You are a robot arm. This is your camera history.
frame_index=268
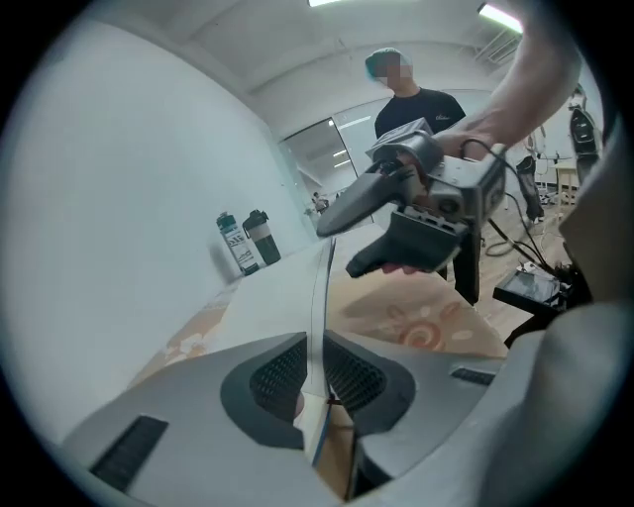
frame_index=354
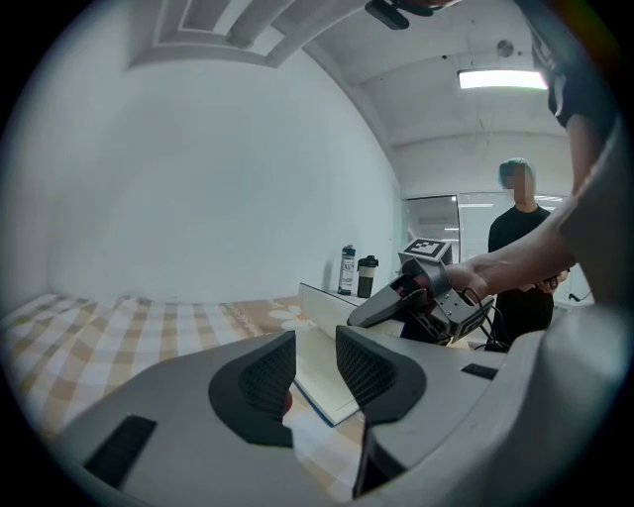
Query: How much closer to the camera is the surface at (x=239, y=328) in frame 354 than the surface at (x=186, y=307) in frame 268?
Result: 0.070 m
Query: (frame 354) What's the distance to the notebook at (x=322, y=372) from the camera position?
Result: 0.183 m
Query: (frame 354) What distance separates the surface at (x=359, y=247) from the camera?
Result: 1.005 m
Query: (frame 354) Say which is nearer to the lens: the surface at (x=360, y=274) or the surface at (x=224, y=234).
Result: The surface at (x=224, y=234)
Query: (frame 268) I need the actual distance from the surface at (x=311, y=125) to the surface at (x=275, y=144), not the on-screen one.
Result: 0.668 m
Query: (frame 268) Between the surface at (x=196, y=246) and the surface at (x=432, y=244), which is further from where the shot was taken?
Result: The surface at (x=196, y=246)
